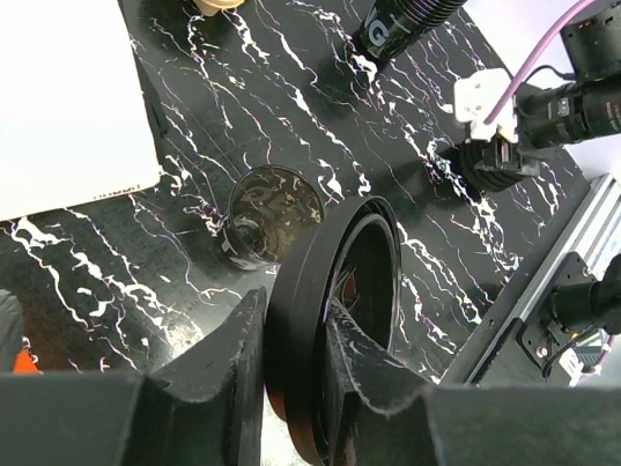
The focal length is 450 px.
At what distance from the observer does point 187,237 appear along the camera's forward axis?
438 mm

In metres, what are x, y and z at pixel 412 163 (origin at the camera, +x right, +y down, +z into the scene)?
(0.133, -0.091, 0.597)

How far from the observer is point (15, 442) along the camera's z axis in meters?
0.030

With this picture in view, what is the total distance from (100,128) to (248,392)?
14.78 inches

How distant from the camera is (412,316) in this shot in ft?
1.746

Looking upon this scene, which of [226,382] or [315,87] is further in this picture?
[315,87]

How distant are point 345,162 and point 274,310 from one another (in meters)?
0.444

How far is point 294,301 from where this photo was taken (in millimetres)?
118

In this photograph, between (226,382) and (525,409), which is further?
(226,382)

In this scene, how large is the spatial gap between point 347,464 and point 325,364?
0.140 feet

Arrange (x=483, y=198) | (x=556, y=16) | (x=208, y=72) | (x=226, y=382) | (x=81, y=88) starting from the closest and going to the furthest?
(x=226, y=382), (x=81, y=88), (x=208, y=72), (x=483, y=198), (x=556, y=16)

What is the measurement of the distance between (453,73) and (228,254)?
0.473 m

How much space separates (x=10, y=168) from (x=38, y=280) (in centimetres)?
9.4

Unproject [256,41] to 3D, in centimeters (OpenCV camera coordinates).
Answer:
(-6.5, -22.7, 53.8)

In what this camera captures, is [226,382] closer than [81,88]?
Yes

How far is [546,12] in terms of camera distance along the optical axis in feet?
2.327

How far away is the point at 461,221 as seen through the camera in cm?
61.0

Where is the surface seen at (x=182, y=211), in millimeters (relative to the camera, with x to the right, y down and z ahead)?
(-126, -22, 443)

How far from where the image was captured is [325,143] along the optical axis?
1.780 ft

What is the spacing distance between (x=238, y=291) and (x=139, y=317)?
9.6cm

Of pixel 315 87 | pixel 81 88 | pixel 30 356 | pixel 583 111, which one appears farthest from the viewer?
pixel 315 87

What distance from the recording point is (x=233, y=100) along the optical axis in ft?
1.648

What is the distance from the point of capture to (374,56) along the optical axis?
23.92 inches
